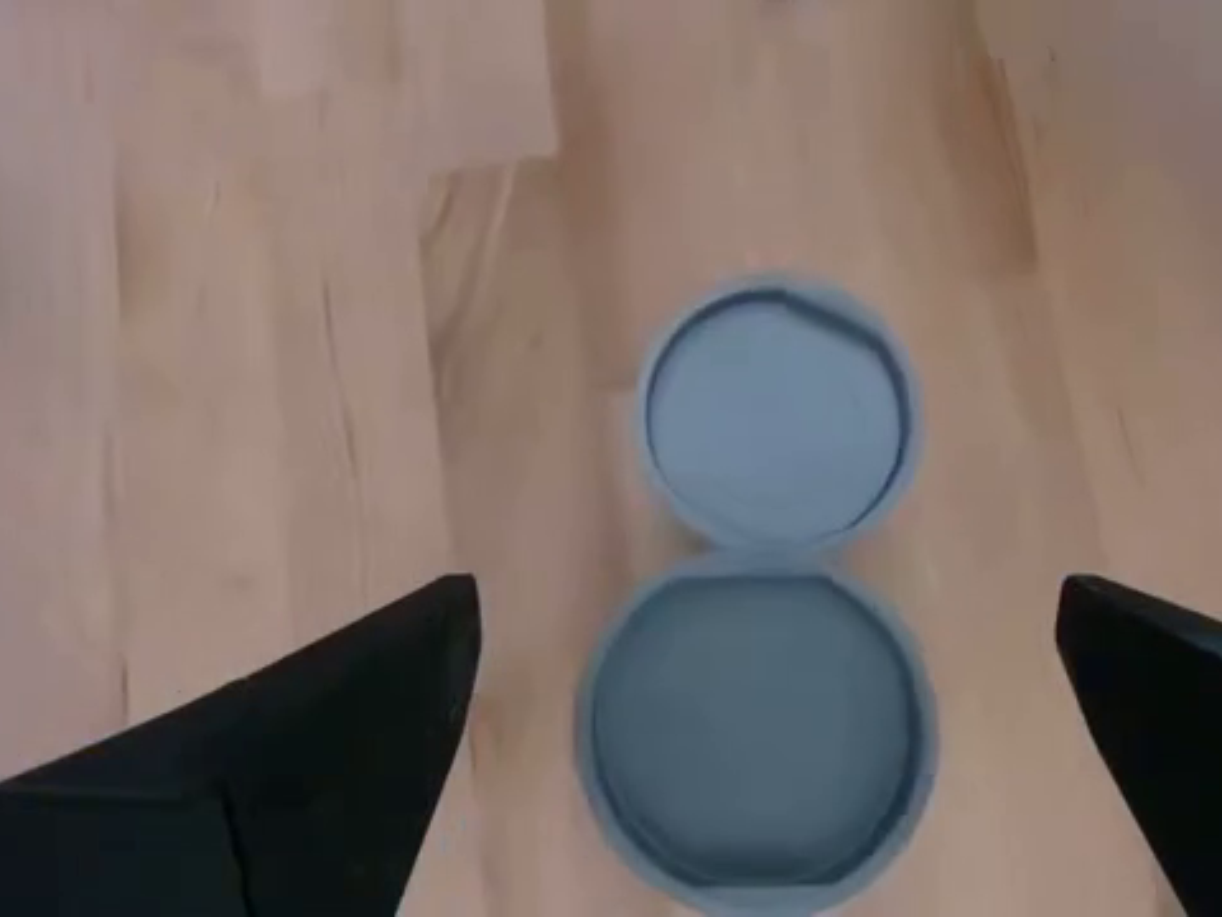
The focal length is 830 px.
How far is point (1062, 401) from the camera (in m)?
0.242
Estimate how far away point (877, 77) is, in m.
0.261
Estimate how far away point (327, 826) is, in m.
0.070
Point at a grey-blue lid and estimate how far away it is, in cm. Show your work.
Position in the image: (775, 393)
Opposite edges: (640, 412), (917, 412)
Apparent size = 917 − 640 = 277 px
True size ≈ 6.2 cm
Distance = focal length × true size / apparent size = 830 × 6.2 / 277 = 18.6 cm
